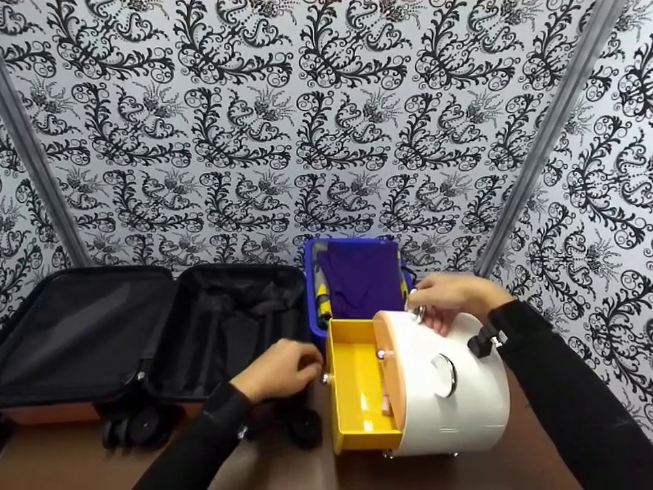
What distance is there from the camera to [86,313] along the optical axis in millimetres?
778

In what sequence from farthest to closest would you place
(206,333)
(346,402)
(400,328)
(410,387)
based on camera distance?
(206,333) → (346,402) → (400,328) → (410,387)

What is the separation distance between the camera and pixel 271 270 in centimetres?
93.8

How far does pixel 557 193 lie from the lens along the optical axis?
87.1cm

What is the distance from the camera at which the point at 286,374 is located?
0.572 m

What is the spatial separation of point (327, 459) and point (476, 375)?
1.066 feet

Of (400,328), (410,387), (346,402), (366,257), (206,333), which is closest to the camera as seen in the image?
(410,387)

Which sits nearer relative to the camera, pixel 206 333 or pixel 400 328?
pixel 400 328

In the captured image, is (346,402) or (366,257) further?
(366,257)

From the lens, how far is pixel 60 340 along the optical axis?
0.721m

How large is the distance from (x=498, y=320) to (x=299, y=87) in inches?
22.57

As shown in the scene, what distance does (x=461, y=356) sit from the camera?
0.576 meters

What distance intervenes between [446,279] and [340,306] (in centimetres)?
28.7

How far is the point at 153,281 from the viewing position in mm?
848

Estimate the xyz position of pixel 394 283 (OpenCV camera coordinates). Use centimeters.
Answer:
(17.8, 10.2, 95.1)

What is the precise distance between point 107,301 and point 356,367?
0.590 m

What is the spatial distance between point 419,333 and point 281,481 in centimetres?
36.1

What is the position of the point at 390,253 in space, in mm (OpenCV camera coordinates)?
(180, 26, 1015)

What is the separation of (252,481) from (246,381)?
21.6cm

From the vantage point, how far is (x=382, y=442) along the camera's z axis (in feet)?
1.853

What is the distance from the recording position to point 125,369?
2.173 feet

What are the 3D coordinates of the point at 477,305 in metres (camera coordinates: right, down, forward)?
(0.235, 0.096, 0.573)

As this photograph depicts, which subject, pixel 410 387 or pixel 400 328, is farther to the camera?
pixel 400 328
